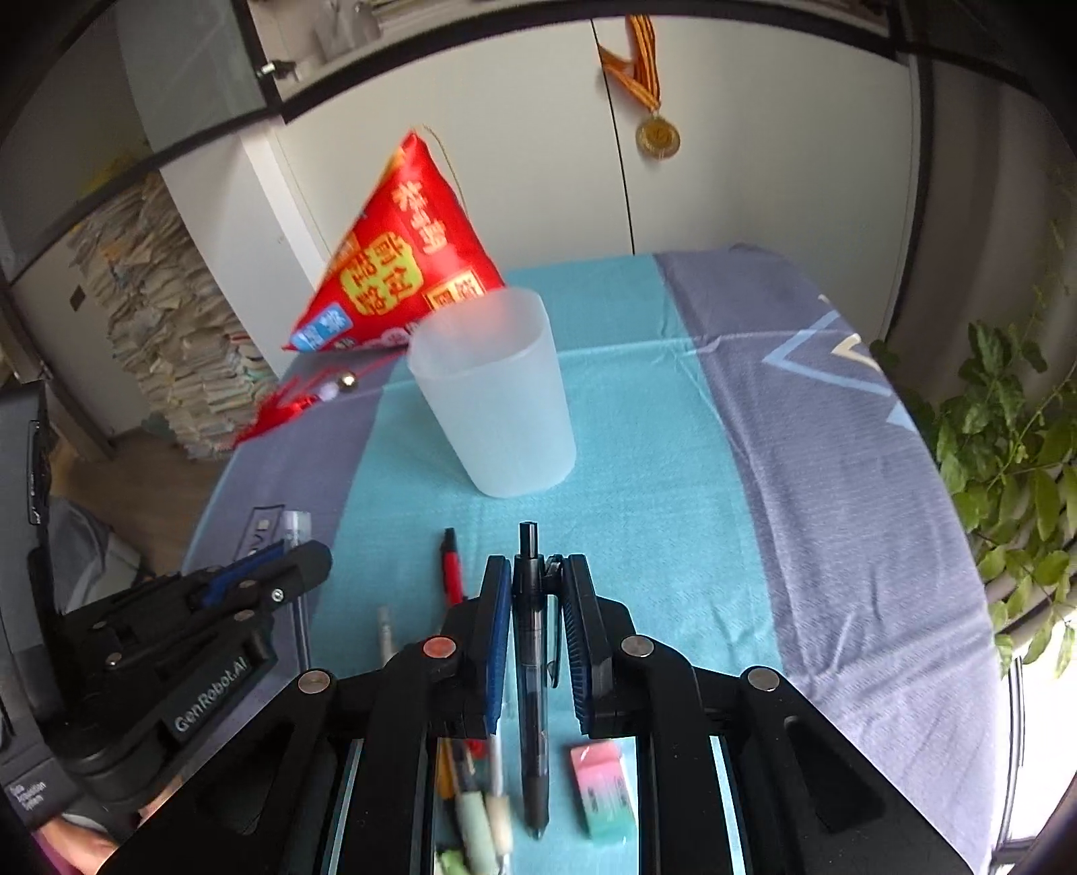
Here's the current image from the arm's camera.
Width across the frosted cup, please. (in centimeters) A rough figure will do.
6 cm
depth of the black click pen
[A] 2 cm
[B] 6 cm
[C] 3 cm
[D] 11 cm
D
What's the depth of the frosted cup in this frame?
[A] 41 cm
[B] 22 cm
B
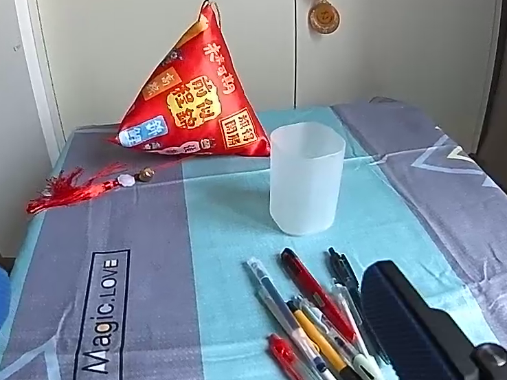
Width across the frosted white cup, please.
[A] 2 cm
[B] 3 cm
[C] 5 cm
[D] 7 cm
D
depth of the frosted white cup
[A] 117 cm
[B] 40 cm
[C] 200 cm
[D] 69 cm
B
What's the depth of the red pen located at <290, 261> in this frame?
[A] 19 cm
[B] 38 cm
B
